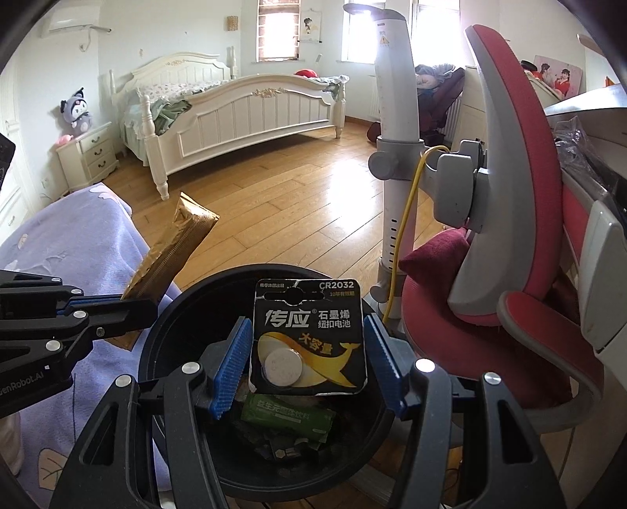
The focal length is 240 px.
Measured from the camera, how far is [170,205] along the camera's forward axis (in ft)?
4.325

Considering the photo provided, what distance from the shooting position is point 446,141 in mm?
2173

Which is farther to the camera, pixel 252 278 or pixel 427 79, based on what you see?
pixel 427 79

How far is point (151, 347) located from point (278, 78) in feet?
6.438

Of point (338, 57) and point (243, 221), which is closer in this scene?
point (243, 221)

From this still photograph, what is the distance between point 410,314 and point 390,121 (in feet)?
1.103

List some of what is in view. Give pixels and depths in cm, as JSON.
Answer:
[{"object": "green wrapper", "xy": [290, 418], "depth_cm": 34.3}, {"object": "bin", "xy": [157, 352], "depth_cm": 22.0}, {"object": "battery card", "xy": [309, 332], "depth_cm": 12.3}]

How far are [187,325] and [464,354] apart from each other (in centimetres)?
38.3

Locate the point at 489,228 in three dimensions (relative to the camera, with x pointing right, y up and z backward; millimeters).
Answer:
(206, 39, -214)

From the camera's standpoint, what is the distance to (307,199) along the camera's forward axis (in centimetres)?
134.4

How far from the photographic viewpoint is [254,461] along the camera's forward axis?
12.36 inches

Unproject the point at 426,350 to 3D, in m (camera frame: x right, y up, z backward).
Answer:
(0.184, -0.136, -0.321)

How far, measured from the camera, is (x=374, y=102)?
8.574 ft

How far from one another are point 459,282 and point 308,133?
260.3 cm

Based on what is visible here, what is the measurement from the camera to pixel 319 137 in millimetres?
2341

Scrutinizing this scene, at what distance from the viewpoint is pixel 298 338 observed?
0.401ft

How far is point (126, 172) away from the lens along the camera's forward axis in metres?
1.855

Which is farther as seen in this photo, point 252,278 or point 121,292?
point 252,278
